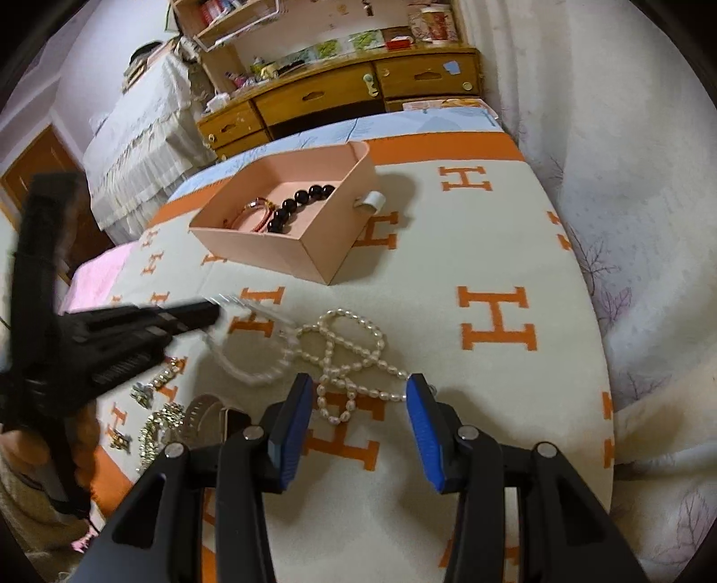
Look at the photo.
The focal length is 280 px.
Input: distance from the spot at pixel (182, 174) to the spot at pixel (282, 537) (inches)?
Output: 58.0 in.
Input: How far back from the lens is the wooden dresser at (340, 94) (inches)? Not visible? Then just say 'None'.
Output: 29.8 in.
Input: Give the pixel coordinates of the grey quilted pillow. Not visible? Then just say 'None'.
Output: None
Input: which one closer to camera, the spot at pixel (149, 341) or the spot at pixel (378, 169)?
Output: The spot at pixel (149, 341).
